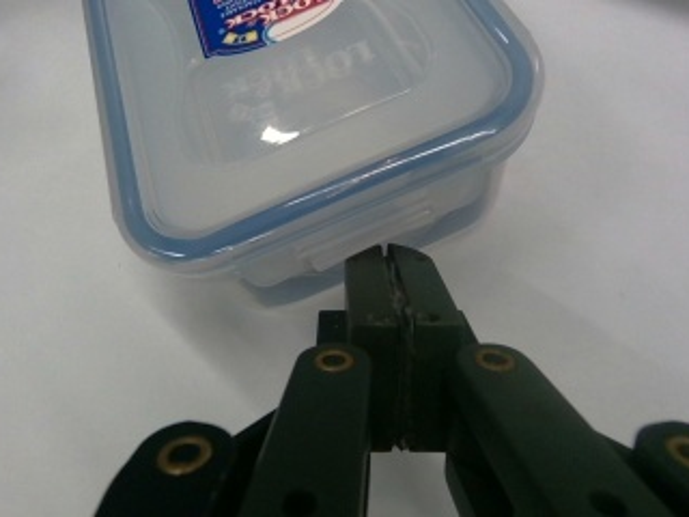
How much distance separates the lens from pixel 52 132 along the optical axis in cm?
18.6

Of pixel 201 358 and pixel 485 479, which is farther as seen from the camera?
pixel 201 358

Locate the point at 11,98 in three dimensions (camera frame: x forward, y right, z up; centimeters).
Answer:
(19.9, -14.2, 6.9)

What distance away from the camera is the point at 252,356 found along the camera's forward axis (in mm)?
134

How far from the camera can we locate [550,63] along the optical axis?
15.3cm

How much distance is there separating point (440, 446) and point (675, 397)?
0.070 metres

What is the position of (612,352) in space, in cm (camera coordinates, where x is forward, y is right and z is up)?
(11.6, 6.7, -2.3)

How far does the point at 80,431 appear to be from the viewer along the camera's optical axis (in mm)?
135

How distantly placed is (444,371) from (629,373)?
6.6 centimetres

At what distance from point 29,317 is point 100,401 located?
0.042 m

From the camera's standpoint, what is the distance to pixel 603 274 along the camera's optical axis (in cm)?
12.3

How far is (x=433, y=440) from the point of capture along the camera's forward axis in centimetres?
7.7

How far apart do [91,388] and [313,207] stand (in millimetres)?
97

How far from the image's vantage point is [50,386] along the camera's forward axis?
0.467 feet

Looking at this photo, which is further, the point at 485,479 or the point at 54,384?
the point at 54,384

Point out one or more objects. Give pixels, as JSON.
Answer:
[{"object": "small container", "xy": [300, 119]}]

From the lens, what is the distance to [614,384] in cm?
11.3
